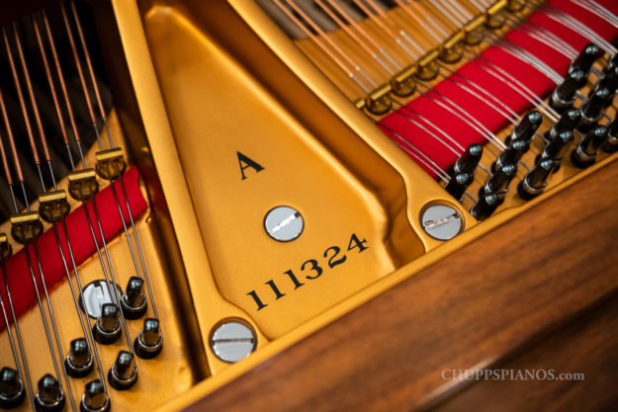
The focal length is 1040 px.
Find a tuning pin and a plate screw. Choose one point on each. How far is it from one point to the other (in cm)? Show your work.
Tuning pin: at (592, 110), depth: about 45.8 cm
Plate screw: at (232, 341), depth: about 39.0 cm
Offset in the image plane: about 17.9 cm
Depth offset = 45.8 - 39.0 = 6.8 cm
Straight-line distance = sqrt(offset in the image plane^2 + depth offset^2) = sqrt(17.9^2 + 6.8^2) = 19.1 cm
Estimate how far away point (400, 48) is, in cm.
50.6
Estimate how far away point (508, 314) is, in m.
0.364
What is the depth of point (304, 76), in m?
0.445
